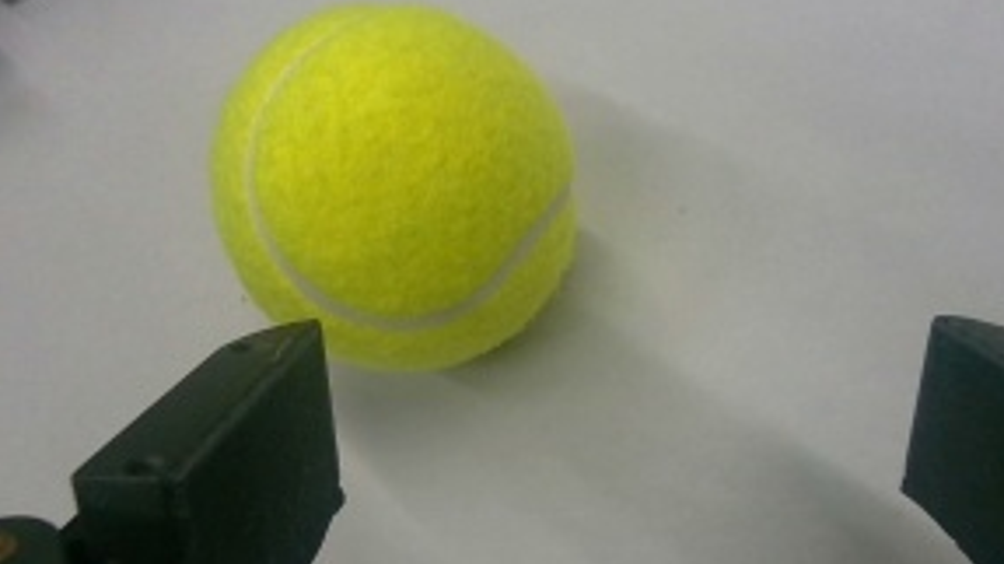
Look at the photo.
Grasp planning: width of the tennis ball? About 5.8 centimetres across.
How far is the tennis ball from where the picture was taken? Maybe 11.2 centimetres.
